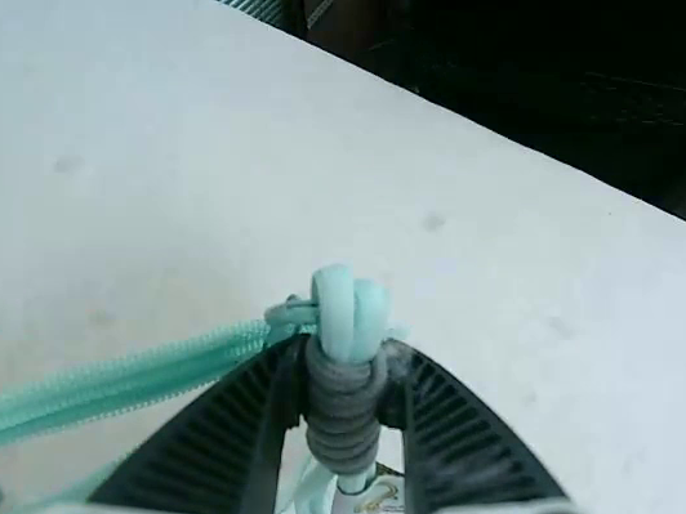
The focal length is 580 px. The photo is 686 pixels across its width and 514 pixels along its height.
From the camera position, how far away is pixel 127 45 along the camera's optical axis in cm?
46.3

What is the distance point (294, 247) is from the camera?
0.391 metres

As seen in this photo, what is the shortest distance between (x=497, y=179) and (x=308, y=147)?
144 mm

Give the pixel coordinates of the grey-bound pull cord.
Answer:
(343, 399)

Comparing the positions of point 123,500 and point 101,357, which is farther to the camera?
point 101,357

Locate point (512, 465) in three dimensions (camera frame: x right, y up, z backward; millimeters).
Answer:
(27, -33, -91)

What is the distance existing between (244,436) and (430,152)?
0.372m

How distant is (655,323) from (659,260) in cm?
5.3

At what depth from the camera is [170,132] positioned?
427 mm

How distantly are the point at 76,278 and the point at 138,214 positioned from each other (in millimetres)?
57

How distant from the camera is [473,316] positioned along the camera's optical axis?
381mm

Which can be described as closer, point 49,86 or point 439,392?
point 439,392

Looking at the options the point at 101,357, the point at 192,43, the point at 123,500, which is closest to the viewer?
the point at 123,500

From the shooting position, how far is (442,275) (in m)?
0.393

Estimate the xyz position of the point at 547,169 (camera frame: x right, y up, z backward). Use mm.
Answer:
(159, 68, -447)

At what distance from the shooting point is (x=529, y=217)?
0.423 meters

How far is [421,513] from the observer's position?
84 mm

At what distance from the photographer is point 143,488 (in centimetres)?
8.5
